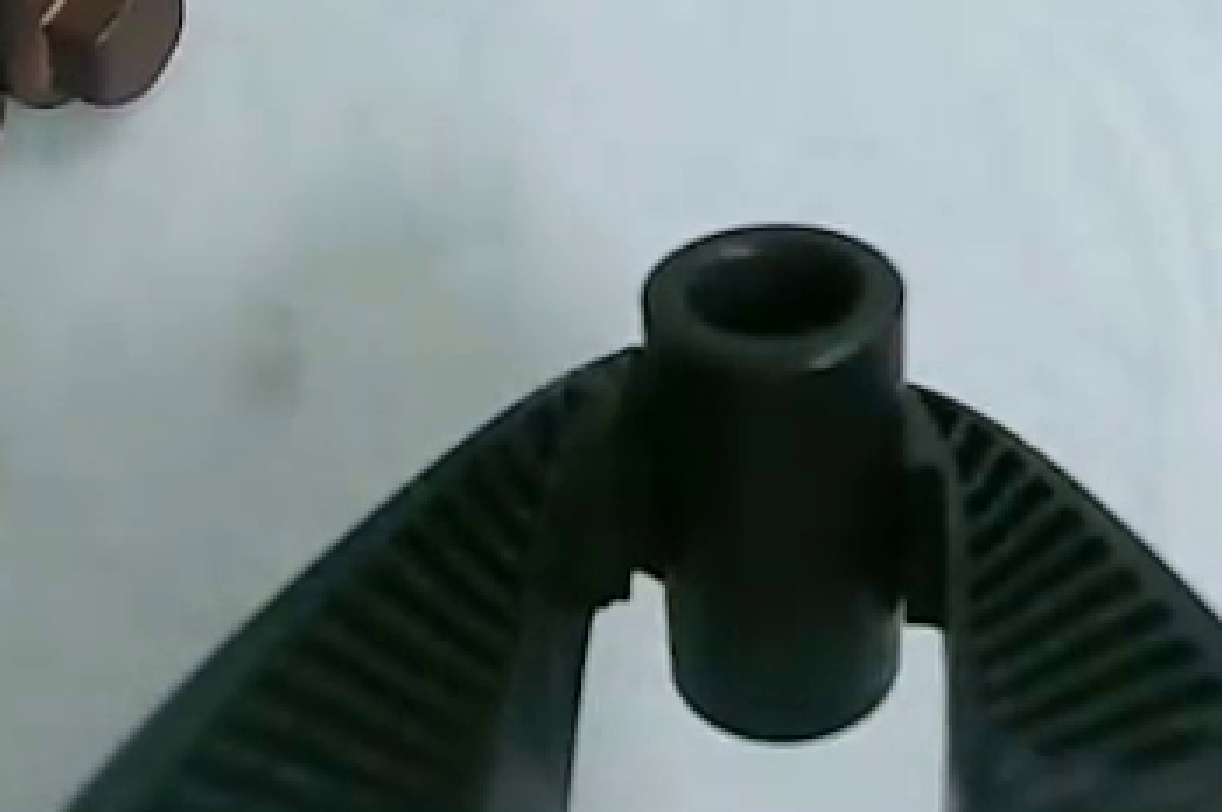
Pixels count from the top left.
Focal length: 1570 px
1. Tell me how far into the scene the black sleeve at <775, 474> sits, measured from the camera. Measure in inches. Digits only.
4.7
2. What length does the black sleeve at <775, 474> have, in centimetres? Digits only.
4.2
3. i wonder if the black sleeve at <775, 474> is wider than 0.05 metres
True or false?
False.
